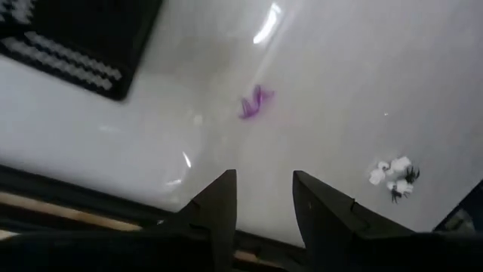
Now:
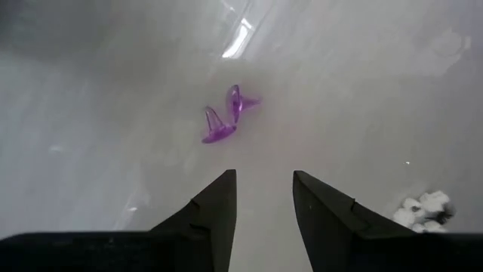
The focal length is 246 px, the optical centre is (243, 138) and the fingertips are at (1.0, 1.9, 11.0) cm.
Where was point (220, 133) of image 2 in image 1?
[250, 113]
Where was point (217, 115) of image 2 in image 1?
[248, 102]
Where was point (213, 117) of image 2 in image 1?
[246, 104]
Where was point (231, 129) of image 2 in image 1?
[256, 111]
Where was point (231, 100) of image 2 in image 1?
[255, 94]
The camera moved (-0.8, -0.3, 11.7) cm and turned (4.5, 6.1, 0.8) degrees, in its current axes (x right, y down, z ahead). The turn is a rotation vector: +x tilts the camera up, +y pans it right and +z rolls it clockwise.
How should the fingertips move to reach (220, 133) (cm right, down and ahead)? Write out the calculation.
Match in image 1: (250, 113)
Lens distortion: small
Without the rotation = (250, 113) rotated by (-4.5, -6.1, -0.8) degrees = (224, 132)
Shift in x = 224 - 220 = 4 px, too small to triangulate
Estimated depth ~ 17.1 cm
Right of the camera = (x - centre x) * depth / focal length = (220 - 243) * 17.1 / 246 = -1.6 cm
Down from the camera = (y - centre y) * depth / focal length = (133 - 138) * 17.1 / 246 = -0.3 cm
Offset = (right, down, depth) - fingertips = (-1.6, -0.3, 17.1) - (1.0, 1.9, 11.0) = (-2.6, -2.2, 6.1) cm
Would the fingertips close on that exact spot? no
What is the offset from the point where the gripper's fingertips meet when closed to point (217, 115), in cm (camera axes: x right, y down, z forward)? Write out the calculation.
Match in image 1: (248, 102)
Lens distortion: small
Without the rotation = (248, 102) rotated by (-4.5, -6.1, -0.8) degrees = (221, 122)
Shift in y = 122 - 115 = 7 px, too small to triangulate
Estimated depth ~ 16.6 cm
Right of the camera = (x - centre x) * depth / focal length = (217 - 243) * 16.6 / 246 = -1.8 cm
Down from the camera = (y - centre y) * depth / focal length = (115 - 138) * 16.6 / 246 = -1.6 cm
Offset = (right, down, depth) - fingertips = (-1.8, -1.6, 16.6) - (1.0, 1.9, 11.0) = (-2.8, -3.5, 5.6) cm
Would the fingertips close on that exact spot? no
